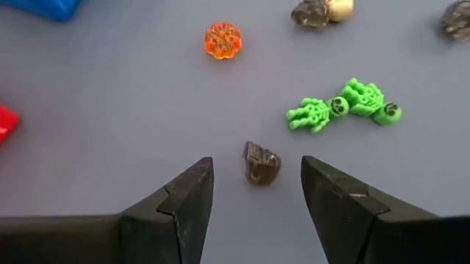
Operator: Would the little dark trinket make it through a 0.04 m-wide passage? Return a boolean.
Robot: True
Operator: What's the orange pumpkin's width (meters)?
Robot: Maybe 0.02 m.
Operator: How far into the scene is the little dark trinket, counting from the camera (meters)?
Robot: Roughly 0.13 m from the viewpoint.
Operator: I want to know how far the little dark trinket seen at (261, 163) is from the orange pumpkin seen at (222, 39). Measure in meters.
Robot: Somewhere around 0.08 m.
